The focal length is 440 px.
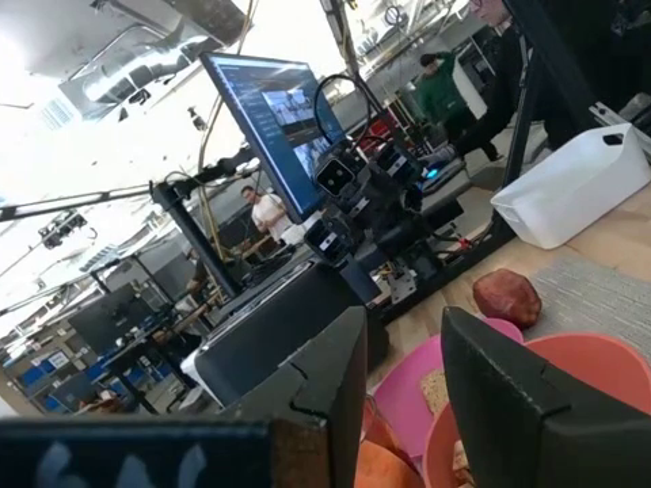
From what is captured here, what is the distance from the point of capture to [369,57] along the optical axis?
4475mm

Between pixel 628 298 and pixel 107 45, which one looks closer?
pixel 628 298

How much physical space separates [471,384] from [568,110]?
2.460ft

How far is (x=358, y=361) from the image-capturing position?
0.082 meters

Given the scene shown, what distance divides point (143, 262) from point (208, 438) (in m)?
4.871

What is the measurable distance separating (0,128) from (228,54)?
319.0cm

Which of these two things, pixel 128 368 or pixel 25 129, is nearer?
pixel 25 129

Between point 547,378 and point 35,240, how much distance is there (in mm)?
5246

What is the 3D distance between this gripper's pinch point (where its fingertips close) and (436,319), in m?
0.559

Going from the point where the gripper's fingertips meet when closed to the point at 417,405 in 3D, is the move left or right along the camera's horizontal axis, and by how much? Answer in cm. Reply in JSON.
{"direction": "right", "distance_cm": 7.9}

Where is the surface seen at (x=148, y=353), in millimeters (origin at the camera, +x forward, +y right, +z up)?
(4381, -1694, -1054)

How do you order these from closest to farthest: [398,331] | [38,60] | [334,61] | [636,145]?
[636,145]
[398,331]
[38,60]
[334,61]

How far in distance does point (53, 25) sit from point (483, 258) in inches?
134.73

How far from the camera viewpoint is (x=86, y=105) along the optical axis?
3.688 m

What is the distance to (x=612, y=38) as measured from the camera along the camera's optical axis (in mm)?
722

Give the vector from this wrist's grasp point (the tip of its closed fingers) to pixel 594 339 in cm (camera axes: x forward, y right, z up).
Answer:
(16.6, 15.8, -4.3)

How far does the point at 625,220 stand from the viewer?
514 millimetres

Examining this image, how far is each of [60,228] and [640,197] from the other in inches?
195.89

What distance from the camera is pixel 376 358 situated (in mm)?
636

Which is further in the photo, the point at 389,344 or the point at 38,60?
the point at 38,60

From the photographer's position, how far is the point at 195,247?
1338 millimetres

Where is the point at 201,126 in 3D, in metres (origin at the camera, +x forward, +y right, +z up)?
(4.340, -1.177, 1.125)

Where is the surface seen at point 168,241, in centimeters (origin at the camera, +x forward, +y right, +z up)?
(458.0, -156.4, 2.0)

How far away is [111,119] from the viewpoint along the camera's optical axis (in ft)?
13.018

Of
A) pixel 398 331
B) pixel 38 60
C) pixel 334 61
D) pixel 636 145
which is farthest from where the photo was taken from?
pixel 334 61

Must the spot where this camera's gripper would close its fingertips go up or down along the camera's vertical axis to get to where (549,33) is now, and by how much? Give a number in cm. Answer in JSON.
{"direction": "up", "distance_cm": 35.7}

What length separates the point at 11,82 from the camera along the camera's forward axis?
10.480 feet
